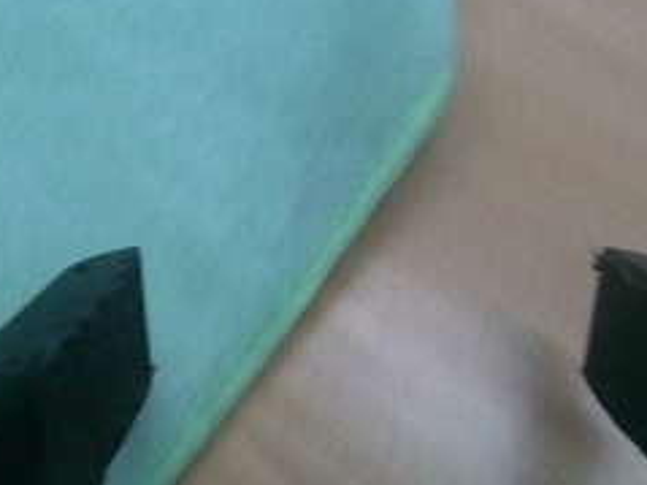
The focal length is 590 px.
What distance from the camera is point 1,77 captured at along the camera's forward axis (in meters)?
0.158

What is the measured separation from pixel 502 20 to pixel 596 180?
54 mm

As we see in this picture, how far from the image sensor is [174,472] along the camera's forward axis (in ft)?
0.359

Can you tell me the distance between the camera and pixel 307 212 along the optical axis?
0.134 m

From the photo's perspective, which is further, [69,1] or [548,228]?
[69,1]

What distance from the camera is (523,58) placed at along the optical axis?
0.152m

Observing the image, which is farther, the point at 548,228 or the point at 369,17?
the point at 369,17

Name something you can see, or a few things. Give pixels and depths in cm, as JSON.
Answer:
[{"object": "green hem", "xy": [339, 247], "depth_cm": 12.9}, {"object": "cloth", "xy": [12, 125], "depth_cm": 15.0}]

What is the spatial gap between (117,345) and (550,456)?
0.078m

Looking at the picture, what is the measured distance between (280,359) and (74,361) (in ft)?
0.180

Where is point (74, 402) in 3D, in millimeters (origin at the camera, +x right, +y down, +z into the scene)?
(-29, 19, 69)

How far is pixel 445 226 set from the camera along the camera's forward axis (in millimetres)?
131

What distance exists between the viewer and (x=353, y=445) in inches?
4.33

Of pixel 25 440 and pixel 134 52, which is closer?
pixel 25 440

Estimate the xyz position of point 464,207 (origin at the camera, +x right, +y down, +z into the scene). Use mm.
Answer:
(31, -8, 132)

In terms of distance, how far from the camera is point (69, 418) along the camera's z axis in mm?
67

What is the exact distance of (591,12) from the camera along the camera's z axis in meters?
0.158

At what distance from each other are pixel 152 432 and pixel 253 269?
0.039 m
